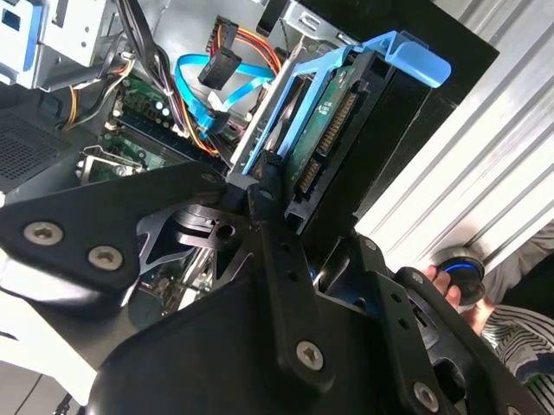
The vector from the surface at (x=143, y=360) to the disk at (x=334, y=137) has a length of 9 cm.
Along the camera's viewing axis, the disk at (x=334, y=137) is 12 cm out.
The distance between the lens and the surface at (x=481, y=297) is 44 cm.
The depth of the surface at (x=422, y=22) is 19 cm.
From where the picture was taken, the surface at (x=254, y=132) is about 26 cm away.
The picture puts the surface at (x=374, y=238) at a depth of 47 cm.
